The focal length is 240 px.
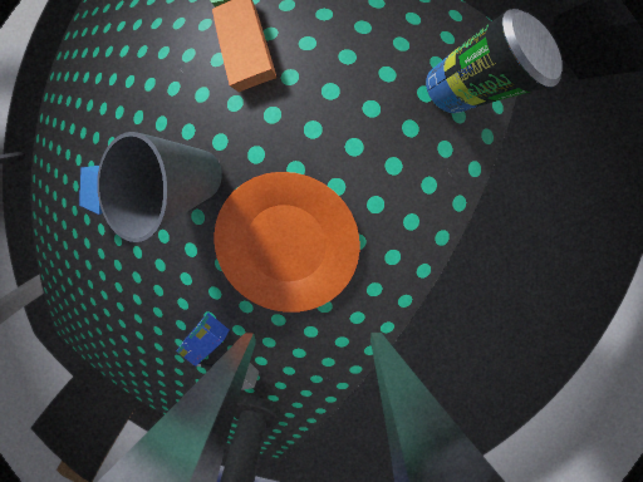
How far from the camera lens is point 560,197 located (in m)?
1.025

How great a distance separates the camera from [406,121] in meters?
0.202

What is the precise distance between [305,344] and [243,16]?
1.239 feet

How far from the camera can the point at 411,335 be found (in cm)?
135.1

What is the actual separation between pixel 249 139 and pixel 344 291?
0.619 feet

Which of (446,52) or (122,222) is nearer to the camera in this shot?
(122,222)

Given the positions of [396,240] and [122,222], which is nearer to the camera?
[122,222]

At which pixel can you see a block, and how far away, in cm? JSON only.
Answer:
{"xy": [243, 44], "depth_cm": 16.0}

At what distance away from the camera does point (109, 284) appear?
0.276 m

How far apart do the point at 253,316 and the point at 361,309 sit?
0.429ft

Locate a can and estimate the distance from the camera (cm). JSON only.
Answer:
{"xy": [496, 64], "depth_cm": 8.7}

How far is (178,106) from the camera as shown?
19.9cm

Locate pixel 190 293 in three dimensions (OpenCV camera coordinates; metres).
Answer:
(-0.168, 0.067, 0.270)

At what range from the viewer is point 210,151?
0.708 feet

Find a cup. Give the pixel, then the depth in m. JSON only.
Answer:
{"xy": [142, 183], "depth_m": 0.168}

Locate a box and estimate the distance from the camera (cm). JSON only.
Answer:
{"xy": [202, 339], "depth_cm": 26.0}

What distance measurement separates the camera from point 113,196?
13.7 centimetres

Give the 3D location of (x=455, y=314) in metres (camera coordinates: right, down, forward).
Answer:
(0.843, 0.463, 1.299)

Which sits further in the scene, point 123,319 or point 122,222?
point 123,319

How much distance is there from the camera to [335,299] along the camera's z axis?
0.264 m

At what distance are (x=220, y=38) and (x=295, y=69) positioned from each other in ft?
0.276

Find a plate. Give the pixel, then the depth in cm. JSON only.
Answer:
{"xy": [286, 241], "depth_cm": 23.9}
